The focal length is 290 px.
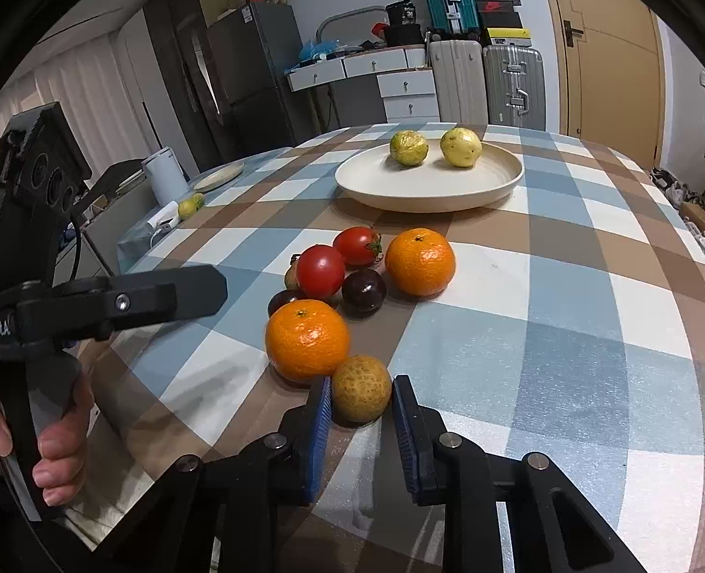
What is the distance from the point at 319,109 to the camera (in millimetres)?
2148

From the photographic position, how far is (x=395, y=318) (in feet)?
0.546

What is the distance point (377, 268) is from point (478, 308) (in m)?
0.076

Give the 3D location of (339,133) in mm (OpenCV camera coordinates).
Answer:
(-32, -364, 630)

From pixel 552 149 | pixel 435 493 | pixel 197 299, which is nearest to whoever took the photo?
pixel 435 493

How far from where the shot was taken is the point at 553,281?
0.525 feet

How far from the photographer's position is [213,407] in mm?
144

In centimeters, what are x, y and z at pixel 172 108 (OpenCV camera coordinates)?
(-194.2, -197.9, 229.6)

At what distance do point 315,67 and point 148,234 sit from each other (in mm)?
1637

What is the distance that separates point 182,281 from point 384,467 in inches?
4.16

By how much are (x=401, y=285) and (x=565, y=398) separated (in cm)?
10.8

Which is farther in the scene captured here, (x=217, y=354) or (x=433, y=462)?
(x=217, y=354)

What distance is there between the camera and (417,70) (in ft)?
4.742

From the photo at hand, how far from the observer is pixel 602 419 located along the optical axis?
0.089 meters

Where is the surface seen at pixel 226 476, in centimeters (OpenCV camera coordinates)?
(-3.3, 4.8, 5.9)

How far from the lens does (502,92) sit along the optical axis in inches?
51.65

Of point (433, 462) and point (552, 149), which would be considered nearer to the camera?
point (433, 462)

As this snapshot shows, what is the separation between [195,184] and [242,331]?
4.000ft

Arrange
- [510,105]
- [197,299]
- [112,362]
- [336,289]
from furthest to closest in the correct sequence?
1. [510,105]
2. [112,362]
3. [336,289]
4. [197,299]

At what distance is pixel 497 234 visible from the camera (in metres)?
0.208

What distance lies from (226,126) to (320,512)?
9.702 ft

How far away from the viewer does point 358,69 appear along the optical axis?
1557mm

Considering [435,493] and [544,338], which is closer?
[435,493]
